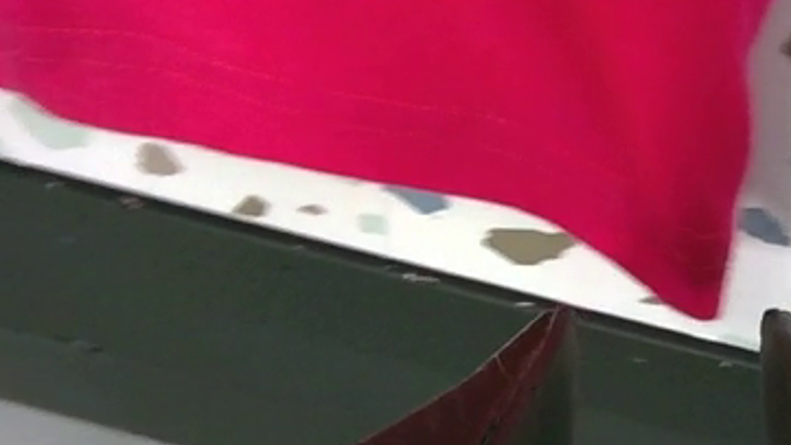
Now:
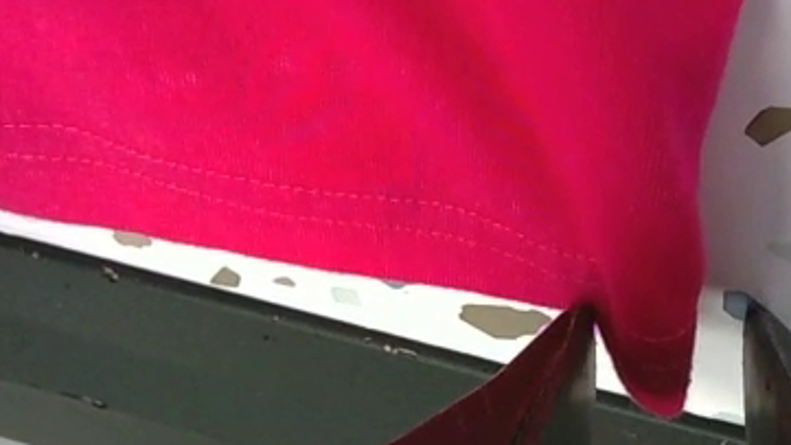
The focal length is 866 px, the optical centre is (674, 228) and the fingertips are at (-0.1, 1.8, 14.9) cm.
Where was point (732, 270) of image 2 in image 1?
[758, 184]
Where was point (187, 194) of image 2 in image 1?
[252, 103]
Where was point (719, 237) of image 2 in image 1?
[747, 153]
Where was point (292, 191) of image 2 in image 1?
[357, 100]
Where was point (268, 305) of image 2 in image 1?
[290, 236]
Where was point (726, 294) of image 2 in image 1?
[746, 212]
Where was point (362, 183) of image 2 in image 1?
[424, 92]
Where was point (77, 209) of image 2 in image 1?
[136, 119]
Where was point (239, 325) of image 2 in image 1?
[258, 256]
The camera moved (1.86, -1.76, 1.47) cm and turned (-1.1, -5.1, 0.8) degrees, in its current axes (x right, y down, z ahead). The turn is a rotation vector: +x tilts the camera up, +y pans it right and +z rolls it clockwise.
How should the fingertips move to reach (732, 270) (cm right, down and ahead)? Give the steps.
Match in image 1: (758, 184)
Lens distortion: small
Corrected for the turn = (758, 184) rotated by (1.1, 5.1, -0.8) degrees = (836, 165)
Disparity in y = 165 - 270 = -105 px
Pixels from centre = 165 - 228 = -63 px
Depth = (focal length * move down - pixels from centre * move ahead) / disparity = (866 * (-1.76) - (-63) * 1.47) / (-105) = (-1524.16 - (-92.61)) / (-105) = -1431.55 / (-105) = 13.6 cm
Right of the camera = (x - centre x) * depth / focal length = (732 - 674) * 13.6 / 866 = 0.9 cm
Down from the camera = (y - centre y) * depth / focal length = (270 - 228) * 13.6 / 866 = 0.7 cm
Offset = (right, down, depth) - fingertips = (0.9, 0.7, 13.6) - (-0.1, 1.8, 14.9) = (1.0, -1.1, -1.3) cm
Is that point where the fingertips would close? maybe
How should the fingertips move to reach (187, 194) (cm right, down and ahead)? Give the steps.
Match in image 1: (252, 103)
Lens distortion: small
Corrected for the turn = (252, 103) rotated by (1.1, 5.1, -0.8) degrees = (341, 96)
Disparity in x = 341 - 187 = 154 px
Pixels from centre = 341 - 674 = -333 px
Depth = (focal length * move right - pixels from centre * move ahead) / disparity = (866 * 1.86 - (-333) * 1.47) / 154 = (1610.76 - (-489.51)) / 154 = 2100.27 / 154 = 13.6 cm
Right of the camera: about -7.8 cm
Down from the camera: about -0.5 cm
Offset = (right, down, depth) - fingertips = (-7.8, -0.5, 13.6) - (-0.1, 1.8, 14.9) = (-7.7, -2.3, -1.3) cm
Is that point where the fingertips would close? no
